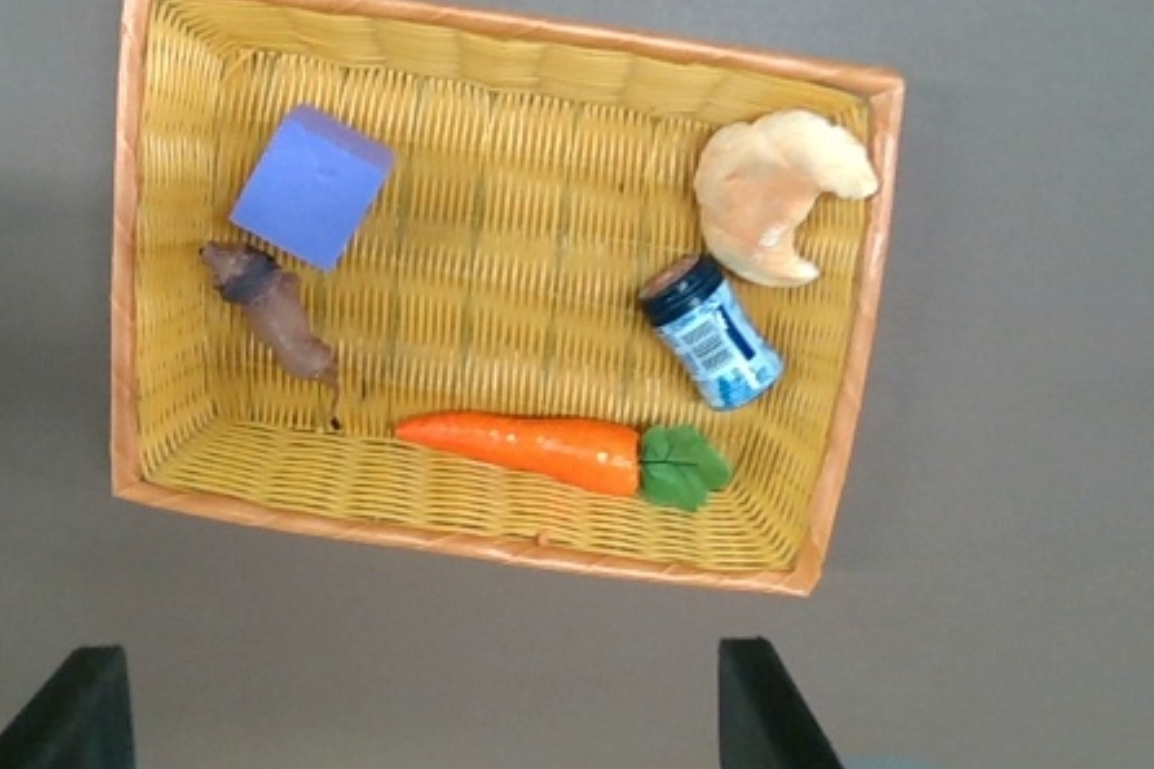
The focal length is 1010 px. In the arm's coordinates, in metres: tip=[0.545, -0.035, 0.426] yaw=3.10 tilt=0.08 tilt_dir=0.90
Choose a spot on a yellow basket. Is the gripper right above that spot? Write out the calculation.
Yellow basket: pixel (549, 138)
Going straight down, the gripper lands at: (503, 263)
Error right in the picture: about 0.026 m
Error up in the picture: about 0.070 m
Picture right, in the arm's axes = (cos(yaw), sin(yaw)) = (cos(3.10), sin(3.10)) = (-0.999, 0.042)
Picture up, in the arm's axes = (-sin(yaw), cos(yaw)) = (-0.042, -0.999)
Move = error right * picture right + error up * picture up = 0.026 * (-0.999, 0.042) + 0.070 * (-0.042, -0.999) = (-0.029, -0.069) m
Target = tip + move = (0.545, -0.035) + (-0.029, -0.069) = (0.516, -0.104) m
Distance to move = sqrt((-0.029)^2 + (-0.069)^2) = 0.075 m
Lined up (within 0.02 m)? 0.075 >= 0.02, so no
